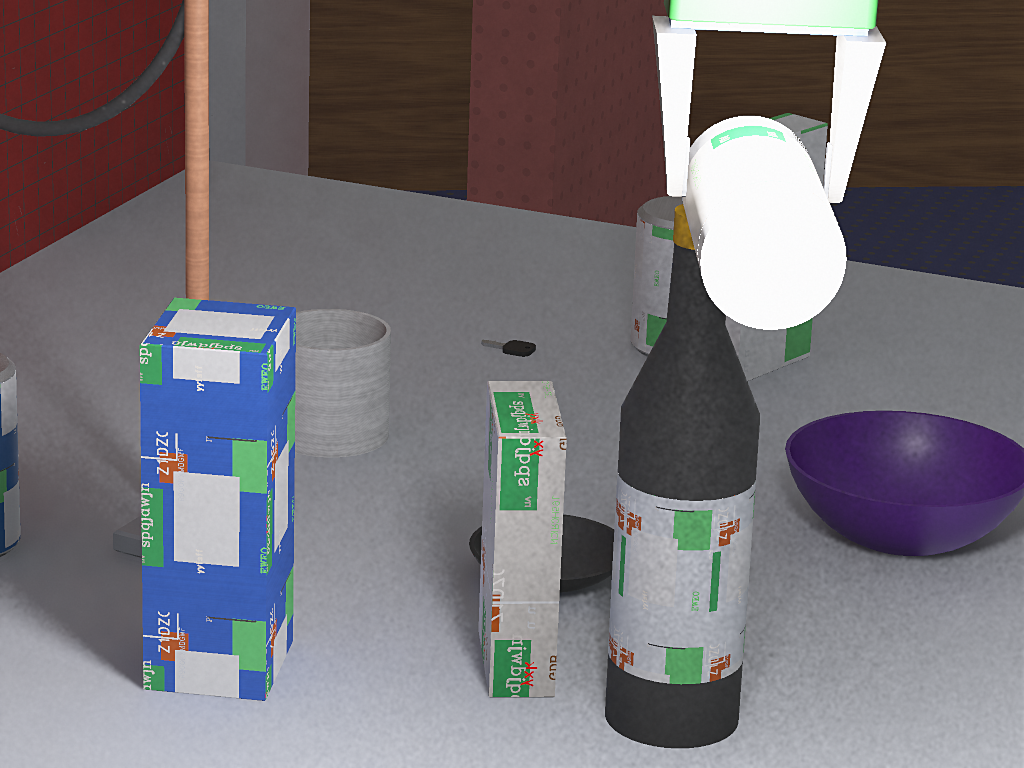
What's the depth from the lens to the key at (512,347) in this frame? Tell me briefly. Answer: It's about 2.21 m away.
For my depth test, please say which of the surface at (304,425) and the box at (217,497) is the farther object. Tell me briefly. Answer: I think the surface at (304,425).
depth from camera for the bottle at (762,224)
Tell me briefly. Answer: Maybe 1.27 m.
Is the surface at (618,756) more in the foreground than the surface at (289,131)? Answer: Yes.
